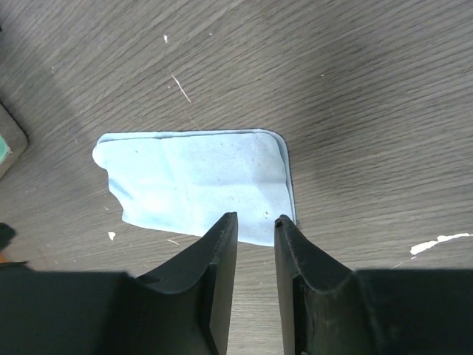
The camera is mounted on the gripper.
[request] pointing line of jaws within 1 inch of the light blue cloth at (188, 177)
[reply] no
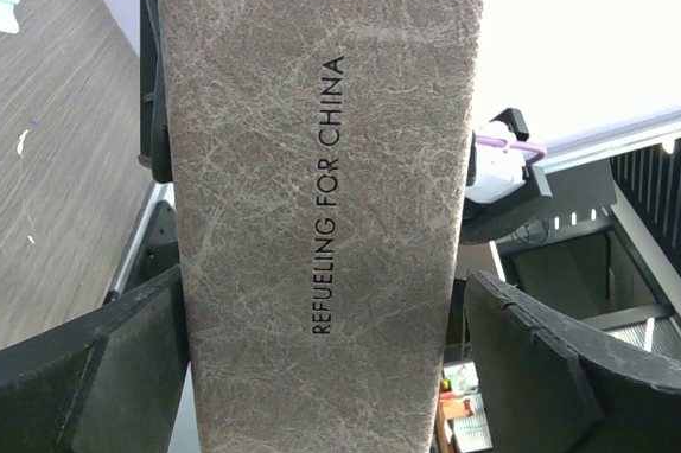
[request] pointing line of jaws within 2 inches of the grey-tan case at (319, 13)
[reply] no
